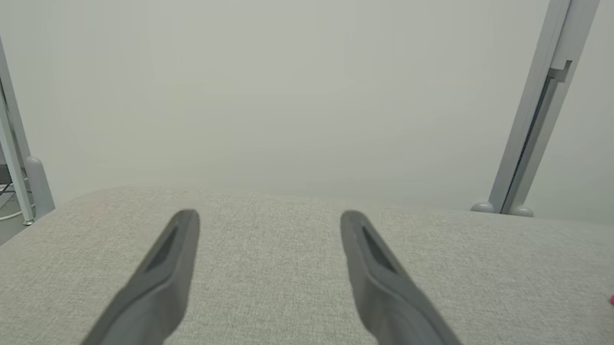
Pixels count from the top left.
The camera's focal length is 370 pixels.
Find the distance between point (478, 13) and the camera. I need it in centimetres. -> It's about 60.3 cm away.
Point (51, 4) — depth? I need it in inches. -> 26.1 in or so.
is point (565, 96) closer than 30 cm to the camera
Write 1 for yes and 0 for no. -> 0
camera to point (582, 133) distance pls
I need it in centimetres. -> Estimated at 65.8 cm.
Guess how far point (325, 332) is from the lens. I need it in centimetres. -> Approximately 24.5 cm.
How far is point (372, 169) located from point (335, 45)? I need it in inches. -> Best guess: 9.2 in.
